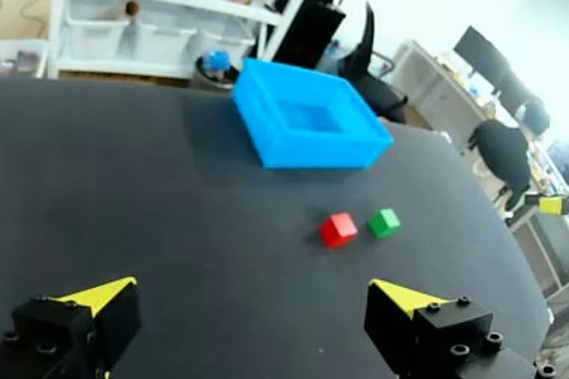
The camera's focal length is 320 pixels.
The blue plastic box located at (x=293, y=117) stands 7.0 cm high.
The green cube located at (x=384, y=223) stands 2.9 cm high.
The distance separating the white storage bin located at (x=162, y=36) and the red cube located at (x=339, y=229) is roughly 134.4 cm.
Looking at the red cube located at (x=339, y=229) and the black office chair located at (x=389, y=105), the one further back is the black office chair.
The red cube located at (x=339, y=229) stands 2.9 cm high.
